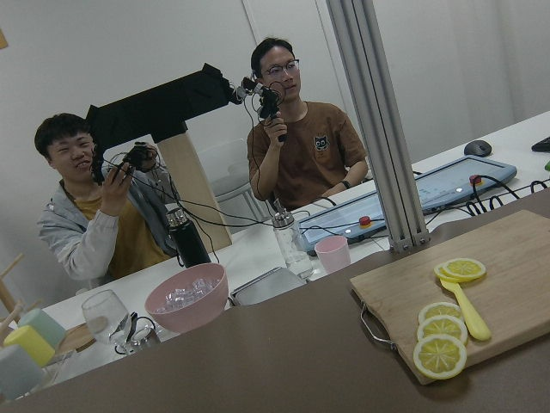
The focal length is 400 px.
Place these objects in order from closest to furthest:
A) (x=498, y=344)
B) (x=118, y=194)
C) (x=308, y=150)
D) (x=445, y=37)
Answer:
1. (x=498, y=344)
2. (x=118, y=194)
3. (x=308, y=150)
4. (x=445, y=37)

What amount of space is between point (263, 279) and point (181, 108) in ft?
1.90

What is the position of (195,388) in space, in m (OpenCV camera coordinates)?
(-0.116, 0.260, 0.579)

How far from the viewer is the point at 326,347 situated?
56.5cm

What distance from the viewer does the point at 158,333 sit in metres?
0.94

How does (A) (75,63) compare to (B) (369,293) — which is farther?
(A) (75,63)

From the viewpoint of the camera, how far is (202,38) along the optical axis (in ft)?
7.85

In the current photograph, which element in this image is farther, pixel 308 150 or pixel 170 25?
pixel 170 25

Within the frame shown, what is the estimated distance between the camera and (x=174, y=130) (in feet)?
3.96

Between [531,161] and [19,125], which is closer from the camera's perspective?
[531,161]

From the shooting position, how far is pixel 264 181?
156.1 cm

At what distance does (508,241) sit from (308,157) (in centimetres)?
108.7

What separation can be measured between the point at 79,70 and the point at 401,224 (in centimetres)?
225.7

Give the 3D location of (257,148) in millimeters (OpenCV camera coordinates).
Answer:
(-76, -254, 1683)

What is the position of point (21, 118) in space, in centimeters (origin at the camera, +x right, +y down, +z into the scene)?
(-147.3, -52.3, 230.5)

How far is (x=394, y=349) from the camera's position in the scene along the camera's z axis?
1.684 ft

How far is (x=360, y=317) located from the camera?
59.7 cm

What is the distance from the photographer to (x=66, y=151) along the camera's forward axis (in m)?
1.46

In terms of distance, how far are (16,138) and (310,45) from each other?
184.8 centimetres

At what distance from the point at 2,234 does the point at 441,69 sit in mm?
2991

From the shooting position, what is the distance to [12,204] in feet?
7.91

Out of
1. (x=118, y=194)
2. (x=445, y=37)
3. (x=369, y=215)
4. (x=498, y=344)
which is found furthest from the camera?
(x=445, y=37)

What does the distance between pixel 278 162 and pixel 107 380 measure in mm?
1149
